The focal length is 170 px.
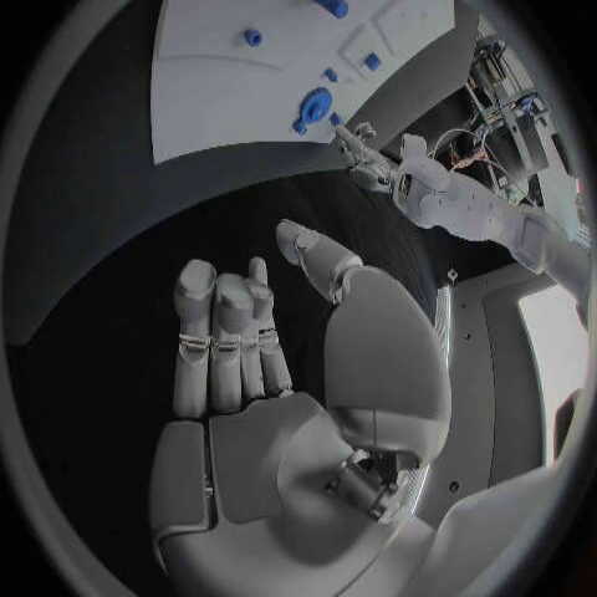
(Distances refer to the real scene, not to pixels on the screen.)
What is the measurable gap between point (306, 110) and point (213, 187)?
18.7cm

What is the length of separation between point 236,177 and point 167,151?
6.13 inches

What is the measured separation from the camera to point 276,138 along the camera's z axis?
238 millimetres

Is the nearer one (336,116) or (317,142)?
(336,116)

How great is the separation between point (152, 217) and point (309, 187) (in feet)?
2.87

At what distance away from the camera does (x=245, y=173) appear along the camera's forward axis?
0.28m

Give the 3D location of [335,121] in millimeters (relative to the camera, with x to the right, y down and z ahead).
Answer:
(80, -272, 250)

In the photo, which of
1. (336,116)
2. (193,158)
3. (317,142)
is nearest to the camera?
(193,158)

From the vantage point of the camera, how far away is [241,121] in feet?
0.55

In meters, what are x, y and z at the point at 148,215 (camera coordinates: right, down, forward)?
(-0.221, -0.100, 0.188)

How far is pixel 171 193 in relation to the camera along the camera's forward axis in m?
0.19

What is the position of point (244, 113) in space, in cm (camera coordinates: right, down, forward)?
(-6.2, -18.7, 16.0)

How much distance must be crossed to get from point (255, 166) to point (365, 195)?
1.35m

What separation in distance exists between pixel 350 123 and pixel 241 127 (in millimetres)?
287

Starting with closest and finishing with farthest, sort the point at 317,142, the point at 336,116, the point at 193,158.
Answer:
the point at 193,158
the point at 336,116
the point at 317,142

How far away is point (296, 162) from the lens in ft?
1.18

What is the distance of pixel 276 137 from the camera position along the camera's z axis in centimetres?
23.5

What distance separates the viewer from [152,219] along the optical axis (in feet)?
0.66

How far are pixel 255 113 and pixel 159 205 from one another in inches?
6.92

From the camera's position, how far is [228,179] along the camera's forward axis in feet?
0.87

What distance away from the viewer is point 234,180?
27.8cm
